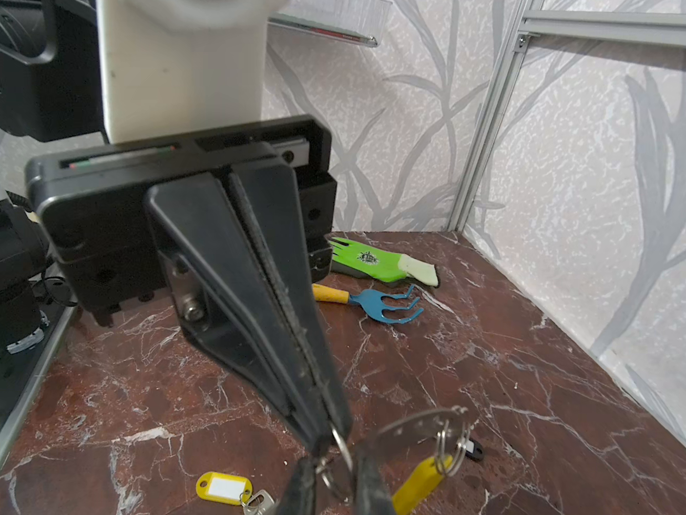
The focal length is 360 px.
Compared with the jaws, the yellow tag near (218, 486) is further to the left in the image.
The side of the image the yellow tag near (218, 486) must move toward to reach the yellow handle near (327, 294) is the right.
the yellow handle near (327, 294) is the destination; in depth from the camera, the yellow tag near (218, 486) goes farther
